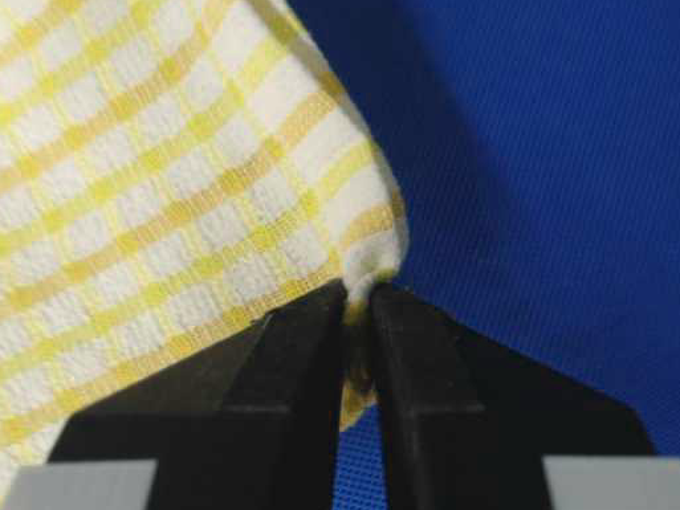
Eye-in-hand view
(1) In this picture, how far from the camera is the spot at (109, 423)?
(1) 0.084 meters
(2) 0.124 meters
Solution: 1
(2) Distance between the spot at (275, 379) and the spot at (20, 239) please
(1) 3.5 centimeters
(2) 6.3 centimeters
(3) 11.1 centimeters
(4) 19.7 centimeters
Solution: 3
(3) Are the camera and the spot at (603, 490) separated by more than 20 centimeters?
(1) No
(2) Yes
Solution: 1
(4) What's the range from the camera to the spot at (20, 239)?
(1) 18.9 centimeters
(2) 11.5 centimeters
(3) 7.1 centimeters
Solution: 1
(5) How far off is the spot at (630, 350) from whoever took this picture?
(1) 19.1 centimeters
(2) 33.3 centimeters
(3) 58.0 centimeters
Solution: 1
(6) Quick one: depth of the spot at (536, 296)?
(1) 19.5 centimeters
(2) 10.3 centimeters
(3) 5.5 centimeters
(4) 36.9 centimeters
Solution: 1
